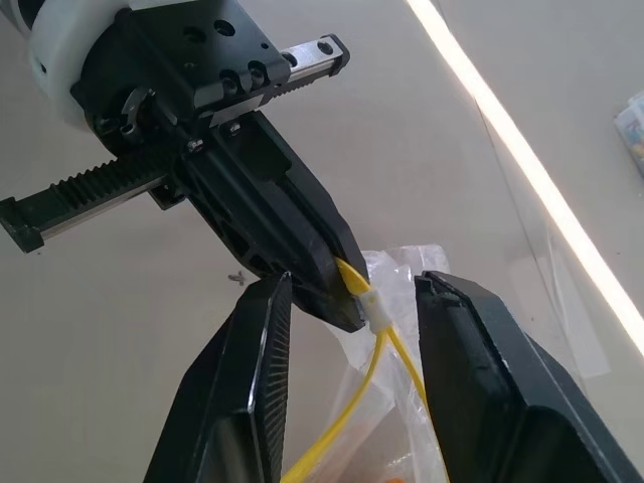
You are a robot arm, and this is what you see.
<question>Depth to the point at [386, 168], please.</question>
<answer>26.5cm</answer>
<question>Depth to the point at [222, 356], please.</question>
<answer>6.7cm</answer>
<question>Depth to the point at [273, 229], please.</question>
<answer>11.3cm</answer>
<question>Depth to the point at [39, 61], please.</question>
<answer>10.5cm</answer>
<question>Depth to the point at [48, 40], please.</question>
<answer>10.0cm</answer>
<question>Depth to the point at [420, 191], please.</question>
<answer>27.0cm</answer>
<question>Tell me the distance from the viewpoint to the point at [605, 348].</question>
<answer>28.7cm</answer>
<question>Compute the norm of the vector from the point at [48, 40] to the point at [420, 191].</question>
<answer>22.0cm</answer>
